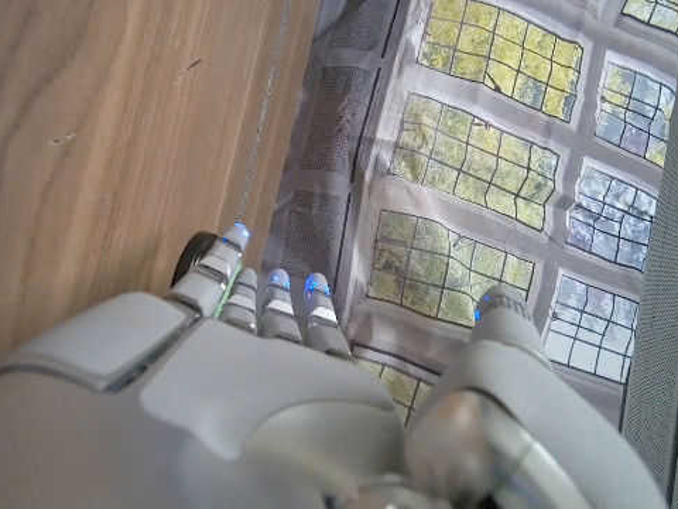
Point 127,75 or point 13,60, farther from camera? Answer in a sentence. Point 127,75 is deeper.
Point 560,20 or point 240,81, farther from camera? Answer in a sentence. Point 560,20 is deeper.
Give me the depth of point 338,188. Give it in meters. A rough figure will do. Tell me briefly. 0.63 m or so.
Along the viewing direction, how far away is point 413,252 (meters)? A rough figure will do. Tell me briefly. Roughly 0.60 m from the viewpoint.
Need depth of point 435,258 from the camera. Give it in meters. A rough figure will do. Tell me briefly. 0.60 m from the camera.
In three-dimensional space, how far apart are point 240,81 and point 413,252 (meters)? A rough figure will do. Tell me briefly. approx 0.41 m
